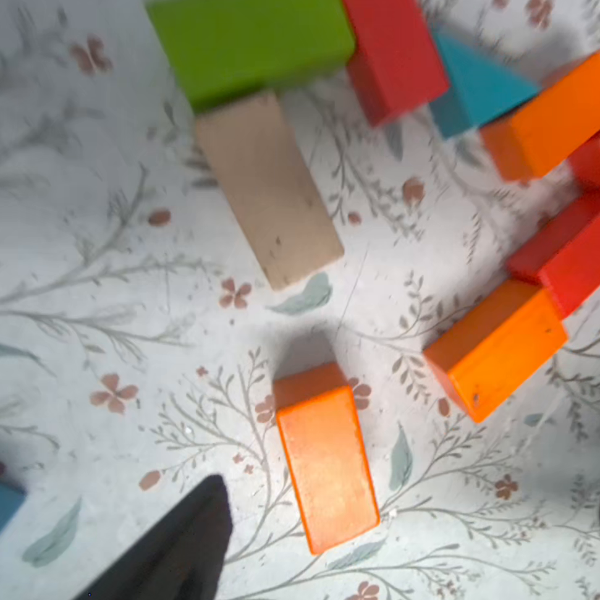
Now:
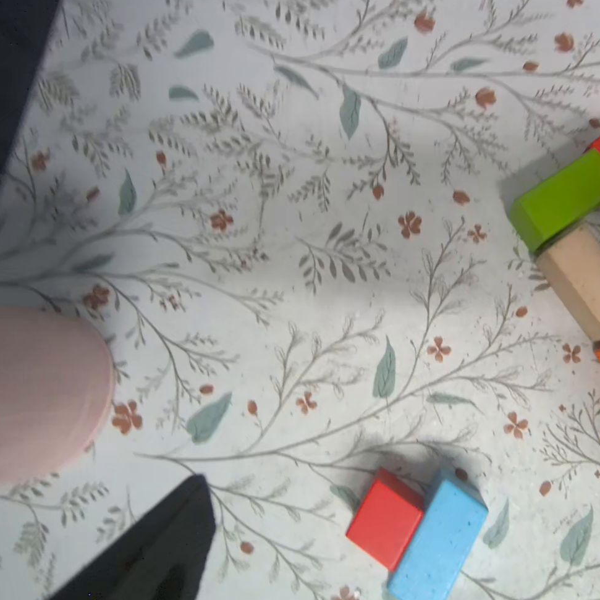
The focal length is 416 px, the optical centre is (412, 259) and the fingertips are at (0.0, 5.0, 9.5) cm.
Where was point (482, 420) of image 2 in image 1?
[50, 384]
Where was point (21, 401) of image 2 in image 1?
out of view
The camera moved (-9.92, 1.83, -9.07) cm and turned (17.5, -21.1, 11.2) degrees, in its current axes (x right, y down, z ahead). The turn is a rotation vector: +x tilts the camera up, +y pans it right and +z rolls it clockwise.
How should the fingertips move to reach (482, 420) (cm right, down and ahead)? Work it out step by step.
In image 1: (50, 384)
Lens distortion: small
With the camera's turn undone = (50, 384) rotated by (-17.5, 21.1, -11.2) degrees = (266, 550)
Shift in x = 266 - 482 = -216 px
Pixels from centre = 266 - 412 = -146 px
Depth = (focal length * move right - pixels from centre * move ahead) / shift = (416 * (-9.92) - (-146) * (-9.07)) / (-216) = (-4126.72 - 1324.22) / (-216) = -5450.94 / (-216) = 25.2 cm
Right of the camera: about 4.2 cm
Down from the camera: about 9.1 cm
From the fingertips = (right, down, depth) - fingertips = (4.2, 9.1, 25.2) - (0.0, 5.0, 9.5) = (4.2, 4.1, 15.7) cm
If I closed now, would that point be between the fingertips? no
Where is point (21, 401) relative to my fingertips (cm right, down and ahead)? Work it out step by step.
In image 1: out of view, so can't triangulate
Estimated depth: about 19.4 cm
Right of the camera: about -18.3 cm
Down from the camera: about 6.2 cm
From the fingertips = (right, down, depth) - fingertips = (-18.3, 6.2, 19.4) - (0.0, 5.0, 9.5) = (-18.3, 1.2, 9.9) cm
If I closed now, would that point be between the fingertips? no
